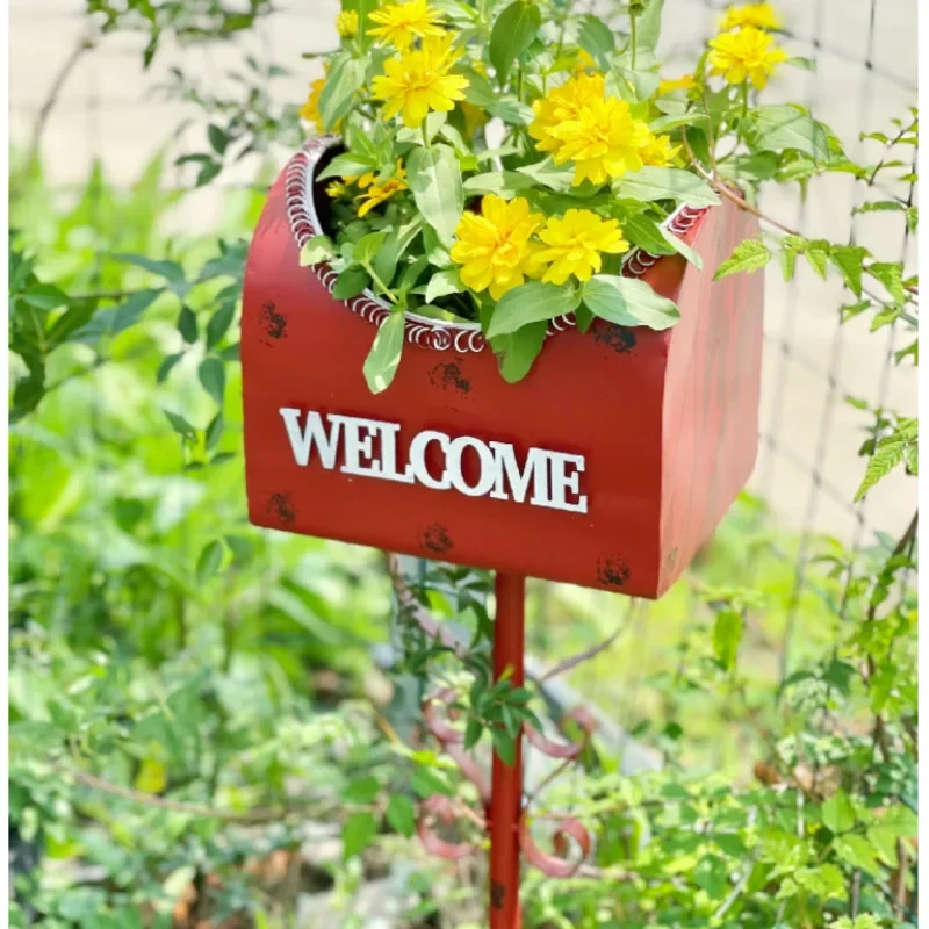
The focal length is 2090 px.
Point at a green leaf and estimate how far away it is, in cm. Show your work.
Pixel: (667, 186)
Opposite edges: (618, 181), (719, 199)
Span in pixels = sqrt((719 - 618)^2 + (199 - 181)^2) = 103 px
True span ≈ 5.2 cm
Depth = focal length * true span / span in pixels = 2090 * 5.2 / 103 = 105.5 cm
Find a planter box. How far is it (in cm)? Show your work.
Pixel: (492, 439)
Opposite edges: (245, 394), (754, 439)
Span in pixels = sqrt((754 - 245)^2 + (439 - 394)^2) = 511 px
True span ≈ 27.1 cm
Depth = focal length * true span / span in pixels = 2090 * 27.1 / 511 = 110.8 cm
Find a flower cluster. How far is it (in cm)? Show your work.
Pixel: (526, 254)
Opposite edges: (452, 250), (624, 240)
Span in pixels = sqrt((624 - 452)^2 + (250 - 240)^2) = 172 px
True span ≈ 8.6 cm
Depth = focal length * true span / span in pixels = 2090 * 8.6 / 172 = 104.5 cm
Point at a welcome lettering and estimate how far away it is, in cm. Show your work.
Pixel: (384, 462)
Opposite edges: (287, 432), (580, 488)
Span in pixels = sqrt((580 - 287)^2 + (488 - 432)^2) = 298 px
True span ≈ 15.8 cm
Depth = focal length * true span / span in pixels = 2090 * 15.8 / 298 = 110.8 cm
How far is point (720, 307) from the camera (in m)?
1.122
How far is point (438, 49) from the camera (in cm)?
106.4
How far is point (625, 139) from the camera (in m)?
1.030
